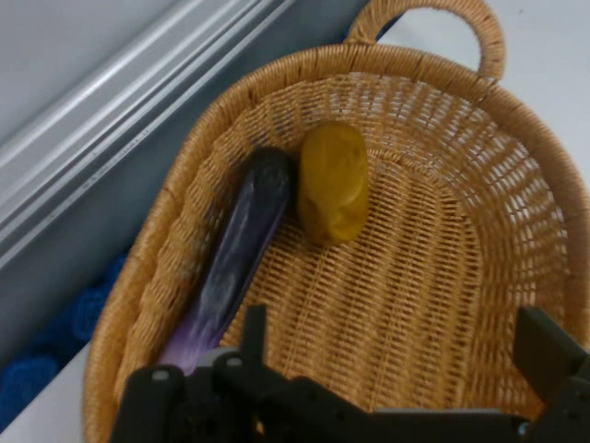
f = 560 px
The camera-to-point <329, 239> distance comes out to 37.4 cm.
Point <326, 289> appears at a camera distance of 37.8 cm.
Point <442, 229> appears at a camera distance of 40.7 cm.
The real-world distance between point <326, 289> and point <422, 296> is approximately 6.6 cm.
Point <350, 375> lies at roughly 35.4 cm from the camera.
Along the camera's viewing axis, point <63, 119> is 38.8 cm out.
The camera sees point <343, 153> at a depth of 37.0 cm.
